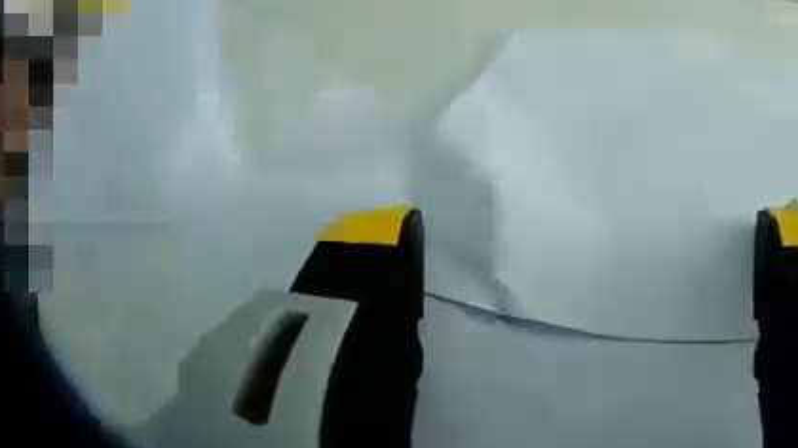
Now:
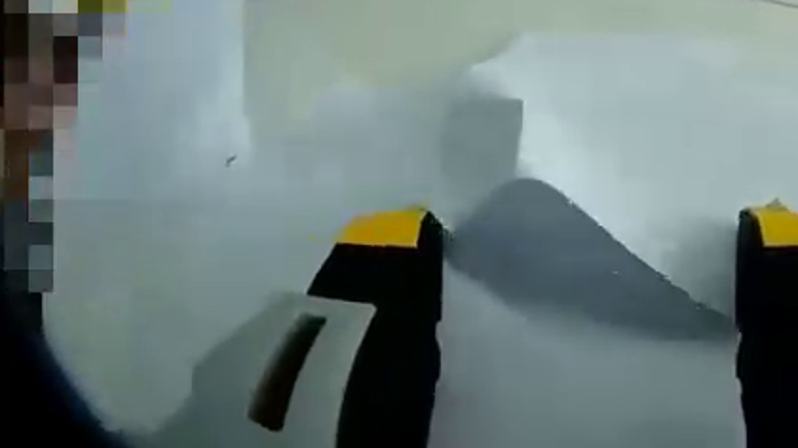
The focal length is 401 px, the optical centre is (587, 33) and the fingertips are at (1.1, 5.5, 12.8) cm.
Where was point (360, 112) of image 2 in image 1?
[345, 116]
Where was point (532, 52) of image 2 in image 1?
[522, 51]
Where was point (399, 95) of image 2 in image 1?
[386, 98]
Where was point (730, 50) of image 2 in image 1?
[726, 42]
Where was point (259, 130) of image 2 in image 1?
[242, 136]
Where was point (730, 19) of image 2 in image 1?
[722, 11]
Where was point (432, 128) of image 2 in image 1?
[419, 129]
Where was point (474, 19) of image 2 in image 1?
[465, 16]
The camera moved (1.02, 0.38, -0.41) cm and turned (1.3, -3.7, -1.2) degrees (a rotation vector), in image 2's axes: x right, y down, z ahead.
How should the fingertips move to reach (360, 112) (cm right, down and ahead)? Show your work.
Same point in image 1: (345, 116)
Lens distortion: too large to triangulate
Depth ≈ 17.8 cm
Right of the camera ≈ -11.6 cm
Down from the camera ≈ 4.0 cm
From the fingertips = (right, down, depth) - fingertips = (-11.6, 4.0, 17.8) - (1.1, 5.5, 12.8) = (-12.7, -1.5, 5.0) cm
Between the fingers? no
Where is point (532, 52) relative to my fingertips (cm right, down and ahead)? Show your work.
Same point in image 1: (522, 51)
Lens distortion: small
Corrected for the turn = (522, 51) rotated by (-1.3, 3.7, 1.2) degrees = (548, 59)
Parallax in x = 548 - 532 = 16 px
Pixels from centre = 548 - 587 = -39 px
Depth = (focal length * move right - pixels from centre * move ahead) / parallax = (401 * 1.02 - (-39) * (-0.41)) / 16 = (409.02 - 15.99) / 16 = 393.03 / 16 = 24.6 cm
Right of the camera = (x - centre x) * depth / focal length = (532 - 587) * 24.6 / 401 = -3.4 cm
Down from the camera = (y - centre y) * depth / focal length = (52 - 33) * 24.6 / 401 = 1.2 cm
From the fingertips = (right, down, depth) - fingertips = (-3.4, 1.2, 24.6) - (1.1, 5.5, 12.8) = (-4.5, -4.3, 11.8) cm
Between the fingers? no
